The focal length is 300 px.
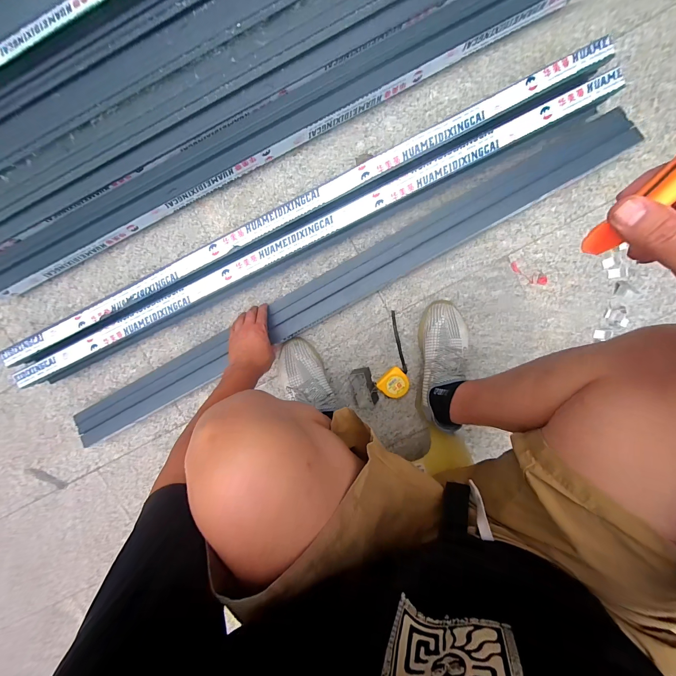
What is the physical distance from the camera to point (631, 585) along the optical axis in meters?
0.293

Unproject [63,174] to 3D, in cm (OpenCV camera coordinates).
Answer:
(-60.0, -35.7, 66.5)

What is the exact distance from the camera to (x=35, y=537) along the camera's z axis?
2.977 feet

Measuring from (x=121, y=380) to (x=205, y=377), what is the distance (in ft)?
0.745

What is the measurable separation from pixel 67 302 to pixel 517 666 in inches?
39.95

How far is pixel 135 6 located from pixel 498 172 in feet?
2.719

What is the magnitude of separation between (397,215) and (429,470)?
563mm

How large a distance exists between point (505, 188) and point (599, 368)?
494mm

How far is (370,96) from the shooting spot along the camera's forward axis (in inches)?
25.23

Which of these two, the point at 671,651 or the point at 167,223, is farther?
the point at 167,223

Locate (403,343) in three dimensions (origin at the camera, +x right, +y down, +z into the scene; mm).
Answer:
(160, 12, 742)

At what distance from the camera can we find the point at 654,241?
0.195 metres

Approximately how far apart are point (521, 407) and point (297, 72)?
769 mm

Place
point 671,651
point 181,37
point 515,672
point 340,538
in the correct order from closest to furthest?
point 515,672 < point 340,538 < point 671,651 < point 181,37

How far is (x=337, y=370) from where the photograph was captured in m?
0.762

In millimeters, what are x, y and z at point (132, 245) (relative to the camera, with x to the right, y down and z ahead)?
(-493, -222, 731)

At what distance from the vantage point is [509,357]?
0.735 metres

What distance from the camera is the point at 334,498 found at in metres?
0.284

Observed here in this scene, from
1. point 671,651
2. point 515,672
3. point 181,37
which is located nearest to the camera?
point 515,672

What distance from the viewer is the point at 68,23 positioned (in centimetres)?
61.9

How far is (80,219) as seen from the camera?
0.689m

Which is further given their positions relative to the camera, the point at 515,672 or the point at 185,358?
the point at 185,358

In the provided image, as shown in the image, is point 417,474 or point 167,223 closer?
point 417,474
